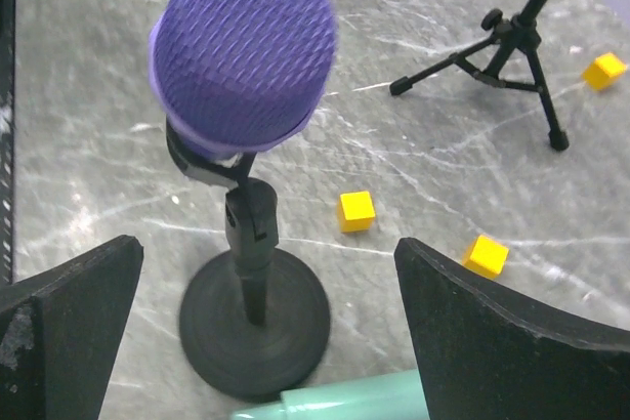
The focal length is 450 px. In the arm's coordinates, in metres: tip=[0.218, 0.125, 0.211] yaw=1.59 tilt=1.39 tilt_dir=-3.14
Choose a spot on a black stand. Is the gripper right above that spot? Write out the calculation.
Black stand: pixel (253, 308)
Where the gripper would land: (257, 353)
Gap right in the picture ≈ -0.004 m
Gap up in the picture ≈ 0.023 m
Picture right, in the arm's axes = (cos(yaw), sin(yaw)) = (cos(1.59), sin(1.59)) = (-0.019, 1.000)
Picture up, in the arm's axes = (-sin(yaw), cos(yaw)) = (-1.000, -0.019)
Move = gap right × picture right + gap up × picture up = -0.004 × (-0.019, 1.000) + 0.023 × (-1.000, -0.019) = (-0.023, -0.004) m
Goal = tip + move = (0.218, 0.125) + (-0.023, -0.004) = (0.195, 0.121) m
Length of the move = √((-0.023)² + (-0.004)²) = 0.023 m
Lined up (within 0.02 m)? 0.023 ≥ 0.02, so no
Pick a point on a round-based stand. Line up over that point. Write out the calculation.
Round-based stand: pixel (253, 360)
Where the gripper would land: (257, 353)
Gap right in the picture ≈ -0.003 m
Gap up in the picture ≈ -0.005 m
Picture right, in the arm's axes = (cos(yaw), sin(yaw)) = (cos(1.59), sin(1.59)) = (-0.019, 1.000)
Picture up, in the arm's axes = (-sin(yaw), cos(yaw)) = (-1.000, -0.019)
Move = gap right × picture right + gap up × picture up = -0.003 × (-0.019, 1.000) + (-0.005) × (-1.000, -0.019) = (0.005, -0.003) m
Goal = tip + move = (0.218, 0.125) + (0.005, -0.003) = (0.223, 0.122) m
Length of the move = √(0.005² + (-0.003)²) = 0.006 m
Lined up before moving (within 0.02 m)? 0.006 < 0.02, so yes
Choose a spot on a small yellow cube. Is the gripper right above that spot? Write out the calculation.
Small yellow cube: pixel (486, 254)
Where the gripper would land: (257, 353)
Gap right in the picture ≈ 0.180 m
Gap up in the picture ≈ 0.076 m
Picture right, in the arm's axes = (cos(yaw), sin(yaw)) = (cos(1.59), sin(1.59)) = (-0.019, 1.000)
Picture up, in the arm's axes = (-sin(yaw), cos(yaw)) = (-1.000, -0.019)
Move = gap right × picture right + gap up × picture up = 0.180 × (-0.019, 1.000) + 0.076 × (-1.000, -0.019) = (-0.079, 0.179) m
Goal = tip + move = (0.218, 0.125) + (-0.079, 0.179) = (0.139, 0.304) m
Length of the move = √((-0.079)² + 0.179²) = 0.196 m
Lined up (within 0.02 m)? 0.196 ≥ 0.02, so no
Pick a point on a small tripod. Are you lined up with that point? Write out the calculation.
Small tripod: pixel (513, 31)
Where the gripper would land: (257, 353)
Gap right in the picture ≈ 0.224 m
Gap up in the picture ≈ 0.270 m
Picture right, in the arm's axes = (cos(yaw), sin(yaw)) = (cos(1.59), sin(1.59)) = (-0.019, 1.000)
Picture up, in the arm's axes = (-sin(yaw), cos(yaw)) = (-1.000, -0.019)
Move = gap right × picture right + gap up × picture up = 0.224 × (-0.019, 1.000) + 0.270 × (-1.000, -0.019) = (-0.274, 0.219) m
Goal = tip + move = (0.218, 0.125) + (-0.274, 0.219) = (-0.056, 0.344) m
Length of the move = √((-0.274)² + 0.219²) = 0.351 m
Lined up (within 0.02 m)? 0.351 ≥ 0.02, so no
